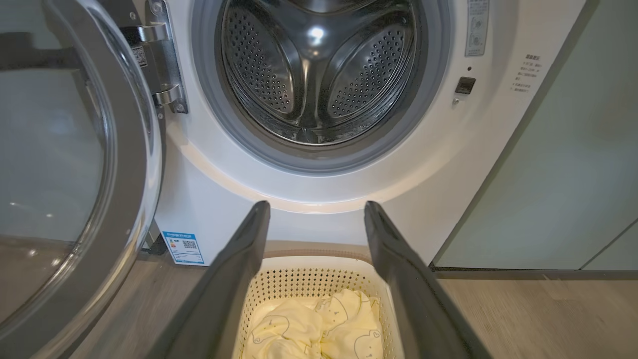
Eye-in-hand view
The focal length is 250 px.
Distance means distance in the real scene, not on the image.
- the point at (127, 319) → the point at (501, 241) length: 0.820 m
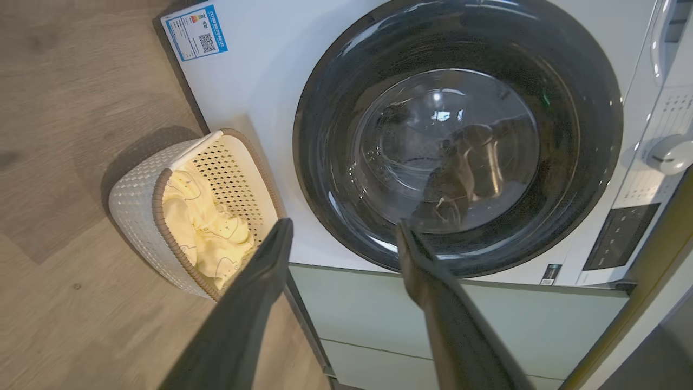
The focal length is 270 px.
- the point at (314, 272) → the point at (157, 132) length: 0.496 m
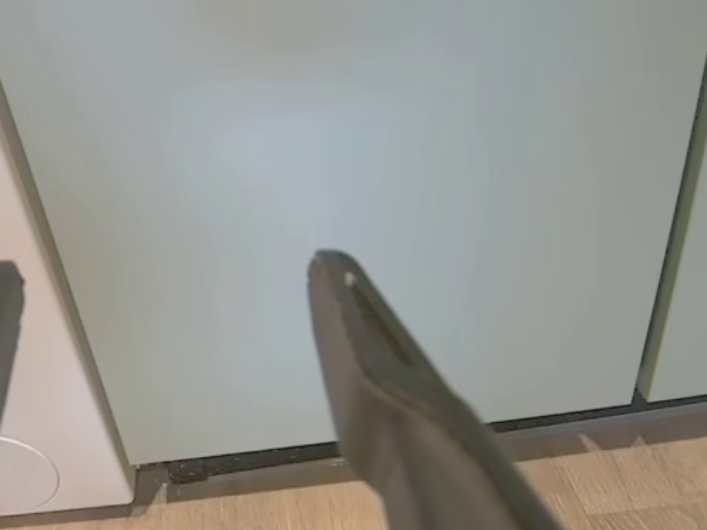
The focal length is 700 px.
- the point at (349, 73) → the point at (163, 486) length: 0.442 m
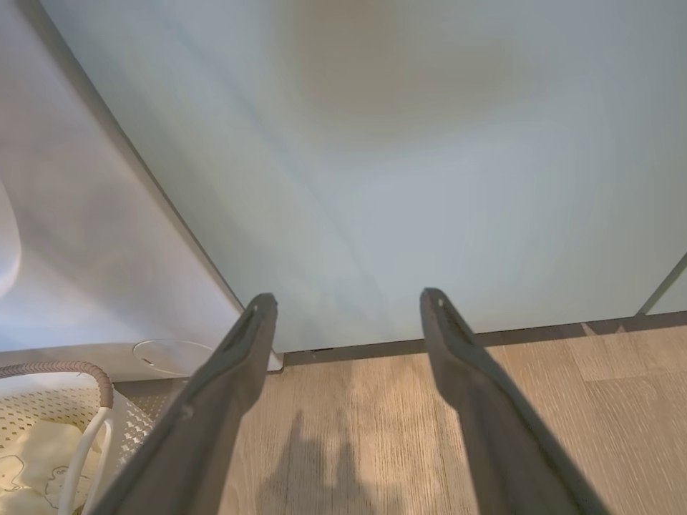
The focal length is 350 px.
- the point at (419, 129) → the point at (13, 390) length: 0.549 m
